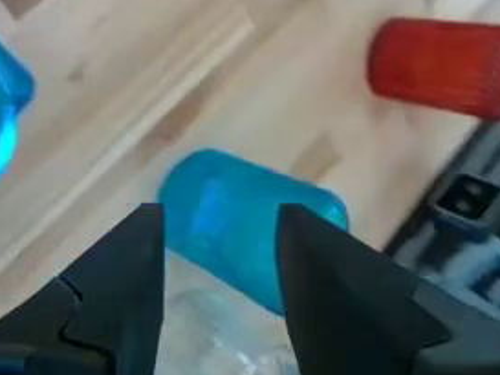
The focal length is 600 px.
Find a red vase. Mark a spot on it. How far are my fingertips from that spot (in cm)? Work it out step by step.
Where the fingertips would meet: at (229, 231), depth ≈ 11.0 cm
Red vase: at (477, 70), depth ≈ 35.0 cm
Ahead = object depth - fingertip depth = 35.0 - 11.0 = 24.0 cm
Right of the fingertips ≈ 17.0 cm
Down from the fingertips ≈ -5.3 cm
Straight-line distance = √(ahead² + right² + down²) = √(24.0² + 17.0² + (-5.3)²) = 29.9 cm
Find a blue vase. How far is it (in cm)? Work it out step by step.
Location: (220, 194)
Edges: (213, 272), (276, 171)
Size in pixels = √((276 - 213)² + (272 - 171)²) = 119 px
Actual size ≈ 5.9 cm
Depth = focal length × actual size / size in pixels = 600 × 5.9 / 119 = 29.7 cm
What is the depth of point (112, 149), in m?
0.305
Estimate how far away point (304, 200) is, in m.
0.278
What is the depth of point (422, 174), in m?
0.481
